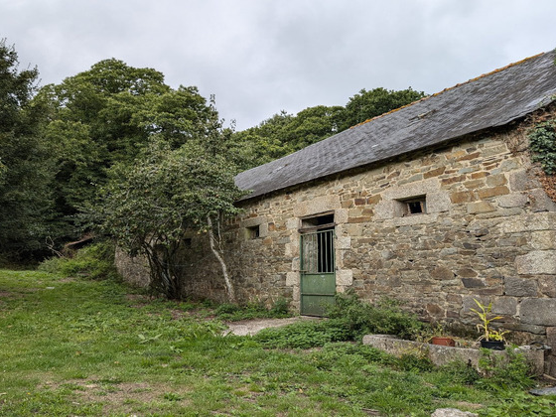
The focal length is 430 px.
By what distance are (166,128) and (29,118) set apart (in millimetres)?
12726

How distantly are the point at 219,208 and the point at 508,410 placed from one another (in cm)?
713

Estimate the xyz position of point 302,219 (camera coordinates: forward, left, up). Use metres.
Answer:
(9.01, -0.50, -0.24)

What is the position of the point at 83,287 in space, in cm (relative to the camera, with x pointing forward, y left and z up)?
(1409, 650, -264)

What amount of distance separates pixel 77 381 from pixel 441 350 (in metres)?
4.02

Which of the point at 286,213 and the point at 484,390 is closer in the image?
the point at 484,390

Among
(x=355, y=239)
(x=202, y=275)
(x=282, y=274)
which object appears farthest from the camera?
(x=202, y=275)

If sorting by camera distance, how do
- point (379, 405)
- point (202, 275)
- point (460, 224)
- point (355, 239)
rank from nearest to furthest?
point (379, 405) < point (460, 224) < point (355, 239) < point (202, 275)

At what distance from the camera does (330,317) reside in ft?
24.7

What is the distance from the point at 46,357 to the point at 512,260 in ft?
19.5

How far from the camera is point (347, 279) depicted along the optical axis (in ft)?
25.6

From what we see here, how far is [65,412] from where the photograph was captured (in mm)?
3376

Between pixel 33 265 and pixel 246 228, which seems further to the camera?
pixel 33 265

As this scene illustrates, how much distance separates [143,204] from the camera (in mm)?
9761

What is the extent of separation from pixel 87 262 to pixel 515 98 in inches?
699

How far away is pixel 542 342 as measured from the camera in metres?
5.19

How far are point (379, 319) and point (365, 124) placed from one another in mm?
6377

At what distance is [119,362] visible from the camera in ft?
16.7

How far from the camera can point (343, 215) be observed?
8021 mm

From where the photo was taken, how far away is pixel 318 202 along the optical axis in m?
8.54

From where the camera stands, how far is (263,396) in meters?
4.03

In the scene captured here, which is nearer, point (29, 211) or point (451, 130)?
point (451, 130)

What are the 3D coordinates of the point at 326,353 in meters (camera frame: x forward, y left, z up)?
(5.53, -0.61, -1.85)
